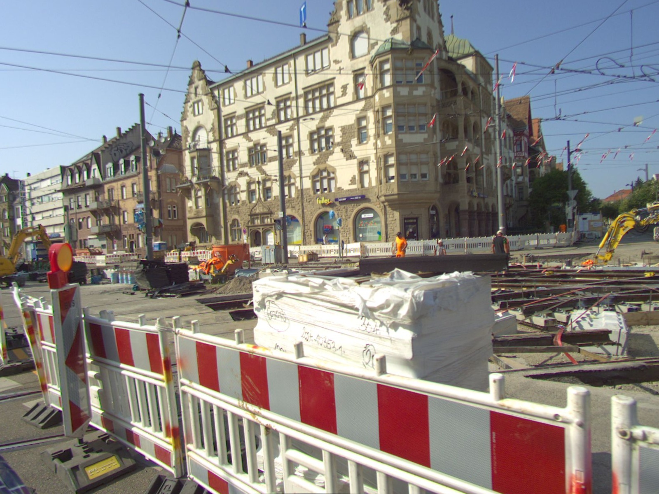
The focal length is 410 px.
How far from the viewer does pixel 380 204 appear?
109 feet

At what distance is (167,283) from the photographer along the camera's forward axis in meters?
14.7

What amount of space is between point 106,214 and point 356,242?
141 feet

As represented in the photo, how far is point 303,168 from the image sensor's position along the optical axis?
37800 mm

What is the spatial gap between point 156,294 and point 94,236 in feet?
181

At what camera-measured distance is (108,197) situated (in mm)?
59577

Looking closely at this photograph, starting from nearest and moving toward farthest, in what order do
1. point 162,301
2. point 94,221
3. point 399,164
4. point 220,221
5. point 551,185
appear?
point 162,301
point 399,164
point 220,221
point 551,185
point 94,221

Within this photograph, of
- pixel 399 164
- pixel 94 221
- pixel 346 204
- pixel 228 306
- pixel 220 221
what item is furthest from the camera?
pixel 94 221

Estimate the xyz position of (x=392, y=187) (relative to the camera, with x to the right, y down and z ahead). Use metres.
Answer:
(4.78, -4.46, 31.69)

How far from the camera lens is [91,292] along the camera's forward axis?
18395 mm

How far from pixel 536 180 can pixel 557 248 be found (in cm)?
4262

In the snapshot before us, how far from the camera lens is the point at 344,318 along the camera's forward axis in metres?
10.9

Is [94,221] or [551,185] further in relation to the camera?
[94,221]

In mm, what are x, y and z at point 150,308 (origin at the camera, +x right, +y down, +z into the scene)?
(-5152, 1736, 11609)

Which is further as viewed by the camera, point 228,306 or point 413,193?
point 413,193

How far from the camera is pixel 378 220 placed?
3443cm

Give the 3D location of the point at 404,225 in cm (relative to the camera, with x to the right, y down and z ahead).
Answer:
(595, -168, 3315)

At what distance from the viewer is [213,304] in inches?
473

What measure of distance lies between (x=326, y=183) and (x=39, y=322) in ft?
91.6

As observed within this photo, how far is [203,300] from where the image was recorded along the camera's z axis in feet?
41.8

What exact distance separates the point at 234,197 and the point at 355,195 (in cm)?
1525

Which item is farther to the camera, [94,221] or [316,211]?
[94,221]

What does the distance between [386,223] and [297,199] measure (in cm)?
945
